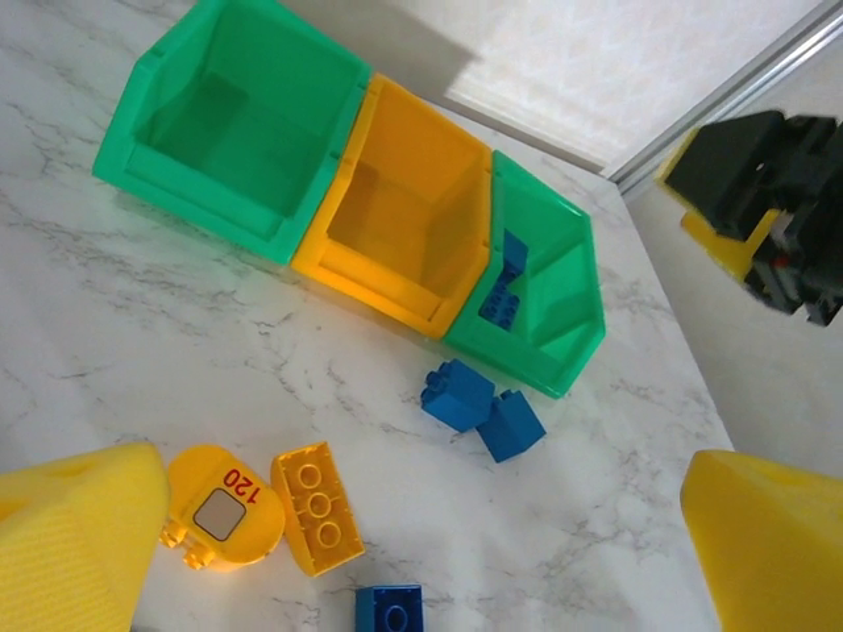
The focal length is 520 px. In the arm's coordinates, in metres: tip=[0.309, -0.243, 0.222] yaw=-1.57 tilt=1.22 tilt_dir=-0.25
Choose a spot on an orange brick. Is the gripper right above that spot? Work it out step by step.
Orange brick: pixel (316, 510)
Spot straight below the gripper: (169, 594)
Error right in the picture ≈ 0.061 m
Error up in the picture ≈ 0.046 m
Picture right, in the arm's axes = (cos(yaw), sin(yaw)) = (cos(-1.57), sin(-1.57)) = (0.001, -1.000)
Picture up, in the arm's axes = (-sin(yaw), cos(yaw)) = (1.000, 0.001)
Move = error right × picture right + error up × picture up = 0.061 × (0.001, -1.000) + 0.046 × (1.000, 0.001) = (0.046, -0.061) m
Target = tip + move = (0.309, -0.243) + (0.046, -0.061) = (0.355, -0.304) m
Distance to move = √(0.046² + (-0.061)²) = 0.076 m
Lined up (within 0.02 m)? 0.076 ≥ 0.02, so no
